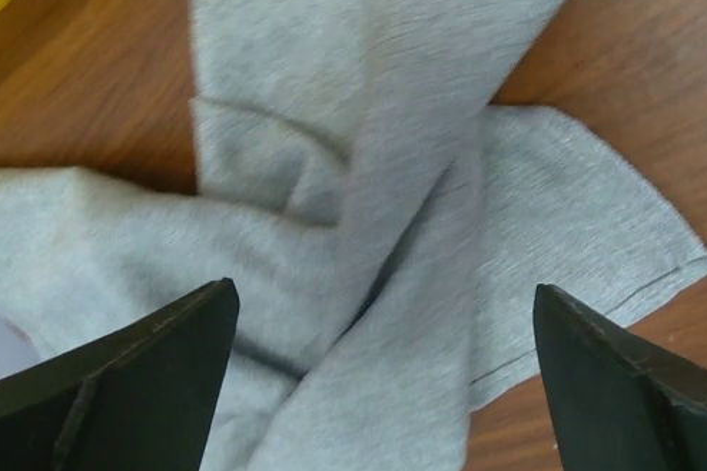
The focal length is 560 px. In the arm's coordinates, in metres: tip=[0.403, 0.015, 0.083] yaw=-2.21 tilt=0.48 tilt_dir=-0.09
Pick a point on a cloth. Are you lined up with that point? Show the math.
Cloth: at (387, 215)
Spot straight below the gripper: (399, 264)
Gap right in the picture ≈ -0.002 m
Gap up in the picture ≈ 0.019 m
Picture right, in the arm's axes = (cos(yaw), sin(yaw)) = (cos(-2.21), sin(-2.21)) = (-0.597, -0.803)
Picture up, in the arm's axes = (-sin(yaw), cos(yaw)) = (0.803, -0.597)
Move = gap right × picture right + gap up × picture up = -0.002 × (-0.597, -0.803) + 0.019 × (0.803, -0.597) = (0.016, -0.010) m
New position = tip + move = (0.403, 0.015) + (0.016, -0.010) = (0.419, 0.005) m
Distance to move = √(0.016² + (-0.010)²) = 0.019 m
Lined up (within 0.02 m)? 0.019 < 0.02, so yes
